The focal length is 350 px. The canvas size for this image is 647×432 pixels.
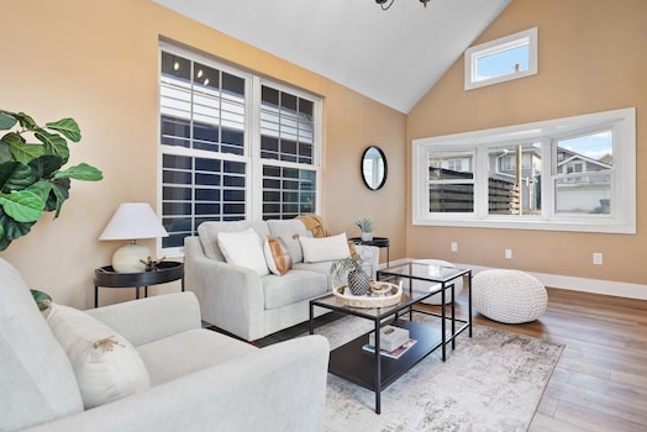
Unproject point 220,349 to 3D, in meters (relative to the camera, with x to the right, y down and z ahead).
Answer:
(-0.43, 0.56, 1.52)

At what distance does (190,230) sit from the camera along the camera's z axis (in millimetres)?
3283

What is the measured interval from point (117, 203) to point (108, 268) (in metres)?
0.49

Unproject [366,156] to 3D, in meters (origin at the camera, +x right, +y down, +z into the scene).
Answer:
(0.61, -0.84, 4.81)

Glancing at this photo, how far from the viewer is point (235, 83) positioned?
3.49 metres

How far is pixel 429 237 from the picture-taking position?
532cm

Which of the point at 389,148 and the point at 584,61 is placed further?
the point at 389,148

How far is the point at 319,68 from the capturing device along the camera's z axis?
4.05 meters

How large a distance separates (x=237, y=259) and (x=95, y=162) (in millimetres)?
1221

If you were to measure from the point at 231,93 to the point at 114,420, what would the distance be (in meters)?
3.18

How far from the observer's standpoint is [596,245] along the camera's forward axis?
152 inches

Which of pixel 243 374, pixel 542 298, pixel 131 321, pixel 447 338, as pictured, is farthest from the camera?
pixel 542 298

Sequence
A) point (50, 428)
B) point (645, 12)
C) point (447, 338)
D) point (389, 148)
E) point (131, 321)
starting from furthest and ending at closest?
point (389, 148)
point (645, 12)
point (447, 338)
point (131, 321)
point (50, 428)

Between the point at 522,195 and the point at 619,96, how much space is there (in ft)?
5.08

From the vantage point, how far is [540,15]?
4136 millimetres

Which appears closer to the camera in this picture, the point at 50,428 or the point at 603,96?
the point at 50,428

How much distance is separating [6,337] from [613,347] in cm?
330

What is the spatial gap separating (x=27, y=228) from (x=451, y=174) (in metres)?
4.97

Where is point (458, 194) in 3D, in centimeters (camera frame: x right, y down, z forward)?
(209, -34, 525)

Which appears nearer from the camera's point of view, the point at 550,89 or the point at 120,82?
the point at 120,82

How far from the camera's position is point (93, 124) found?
2.57 metres

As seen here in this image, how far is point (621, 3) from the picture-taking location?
3.59 m

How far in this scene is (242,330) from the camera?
243 centimetres
